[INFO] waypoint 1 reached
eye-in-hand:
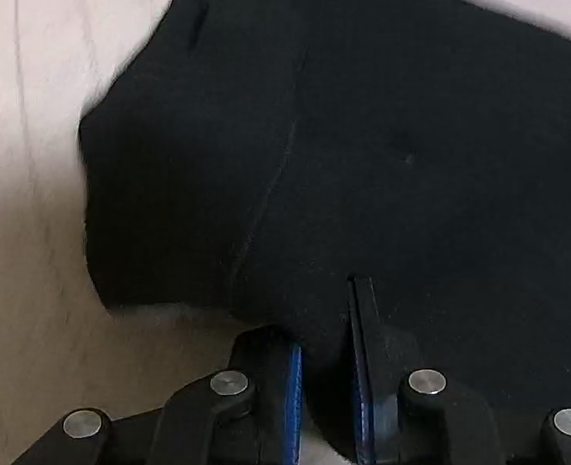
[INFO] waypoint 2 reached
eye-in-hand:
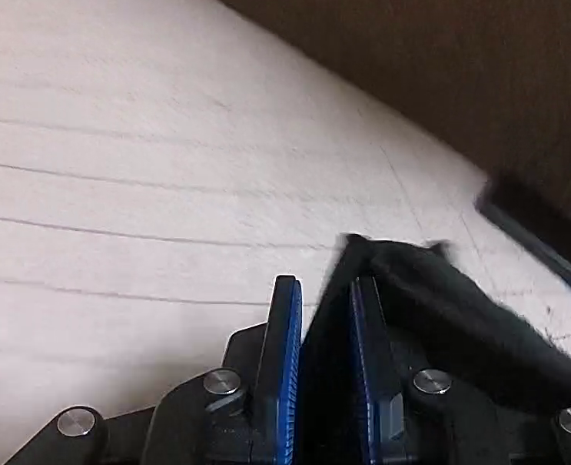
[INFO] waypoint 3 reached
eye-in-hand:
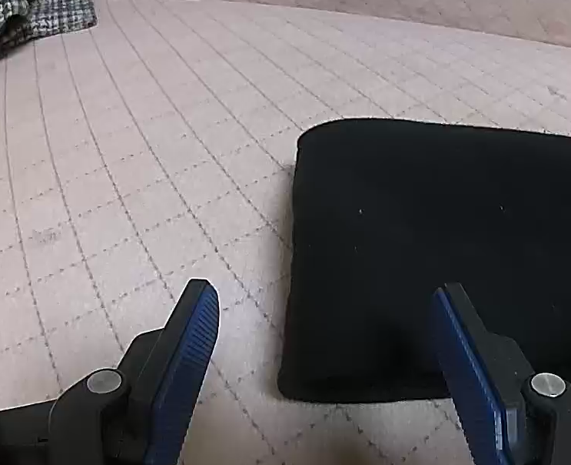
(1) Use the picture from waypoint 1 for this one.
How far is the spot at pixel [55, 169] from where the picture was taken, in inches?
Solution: 6.2 inches
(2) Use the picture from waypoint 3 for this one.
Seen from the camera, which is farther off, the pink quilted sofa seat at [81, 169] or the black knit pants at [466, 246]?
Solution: The pink quilted sofa seat
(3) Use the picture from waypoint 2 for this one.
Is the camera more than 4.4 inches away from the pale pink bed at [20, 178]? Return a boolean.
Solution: True
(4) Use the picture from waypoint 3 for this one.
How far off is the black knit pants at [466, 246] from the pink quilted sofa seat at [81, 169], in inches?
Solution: 9.3 inches
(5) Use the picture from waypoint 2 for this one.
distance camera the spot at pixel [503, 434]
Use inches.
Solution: 2.7 inches
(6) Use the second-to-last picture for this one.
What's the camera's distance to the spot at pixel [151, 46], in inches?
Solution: 12.9 inches
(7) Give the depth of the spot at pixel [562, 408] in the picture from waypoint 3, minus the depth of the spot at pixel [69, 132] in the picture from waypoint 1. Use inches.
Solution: -3.8 inches
